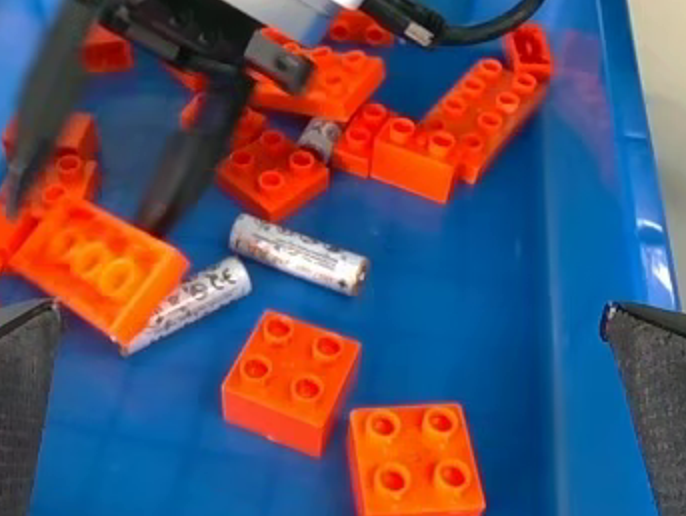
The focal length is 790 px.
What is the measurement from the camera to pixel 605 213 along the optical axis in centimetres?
22.6

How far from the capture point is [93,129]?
0.28m

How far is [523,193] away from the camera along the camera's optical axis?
29.0 cm

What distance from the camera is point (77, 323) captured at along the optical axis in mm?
241

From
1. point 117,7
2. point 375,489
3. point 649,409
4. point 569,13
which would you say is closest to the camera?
point 649,409

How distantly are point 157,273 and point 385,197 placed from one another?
9.3 centimetres

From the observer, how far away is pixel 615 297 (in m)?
0.21

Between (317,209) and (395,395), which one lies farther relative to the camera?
(317,209)

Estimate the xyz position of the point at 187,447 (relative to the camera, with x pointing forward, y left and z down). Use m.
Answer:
(0.218, 0.044, 0.053)

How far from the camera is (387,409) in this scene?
0.21 meters

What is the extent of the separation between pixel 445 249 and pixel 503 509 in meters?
0.09

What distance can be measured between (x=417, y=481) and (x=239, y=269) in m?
0.09

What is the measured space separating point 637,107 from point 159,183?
150 mm

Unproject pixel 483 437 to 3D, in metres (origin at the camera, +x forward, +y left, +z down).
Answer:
(0.227, -0.039, 0.051)

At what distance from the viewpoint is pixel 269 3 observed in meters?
0.19

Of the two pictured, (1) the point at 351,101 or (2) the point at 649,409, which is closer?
(2) the point at 649,409

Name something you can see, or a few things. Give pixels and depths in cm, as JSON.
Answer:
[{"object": "long orange brick", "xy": [99, 263], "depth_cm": 23.8}]

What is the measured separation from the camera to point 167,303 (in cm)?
23.7
